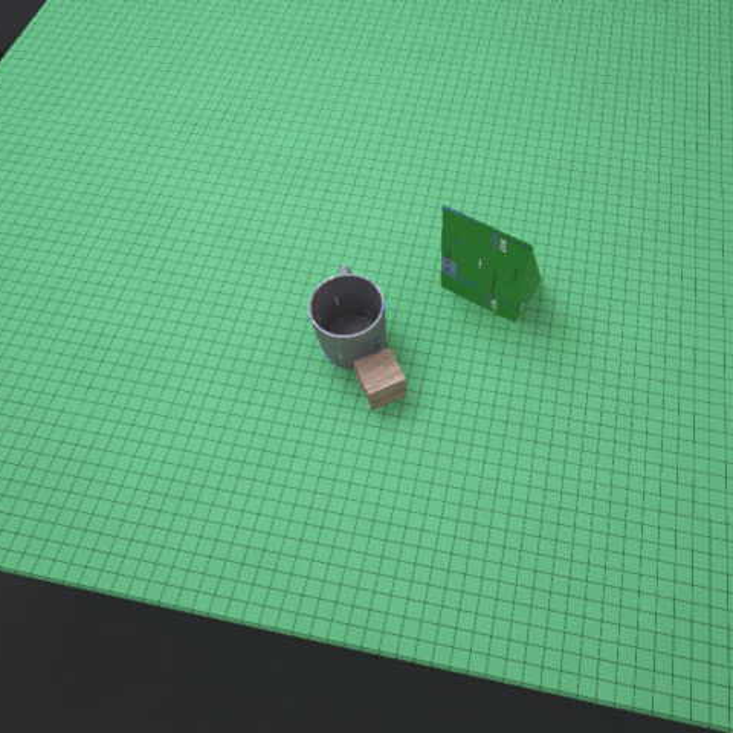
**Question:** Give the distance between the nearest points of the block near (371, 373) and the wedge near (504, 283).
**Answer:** 0.12 metres

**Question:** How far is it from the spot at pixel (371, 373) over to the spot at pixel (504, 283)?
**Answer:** 0.17 metres

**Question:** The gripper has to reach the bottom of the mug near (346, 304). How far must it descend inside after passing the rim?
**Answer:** 0.07 metres

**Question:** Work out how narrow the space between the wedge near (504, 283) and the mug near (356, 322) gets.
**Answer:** 0.08 metres

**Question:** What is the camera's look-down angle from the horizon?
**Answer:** 62 degrees

